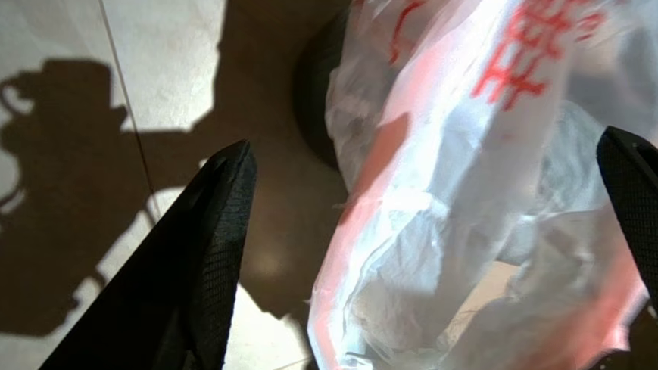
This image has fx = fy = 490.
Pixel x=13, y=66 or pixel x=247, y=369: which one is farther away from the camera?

pixel x=247, y=369

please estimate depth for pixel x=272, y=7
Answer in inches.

21.6 inches

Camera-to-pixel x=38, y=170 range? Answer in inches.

20.2 inches

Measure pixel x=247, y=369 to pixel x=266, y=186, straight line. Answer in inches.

8.3 inches

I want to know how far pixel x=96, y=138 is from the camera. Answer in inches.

20.6 inches

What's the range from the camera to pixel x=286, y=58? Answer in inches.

22.1 inches

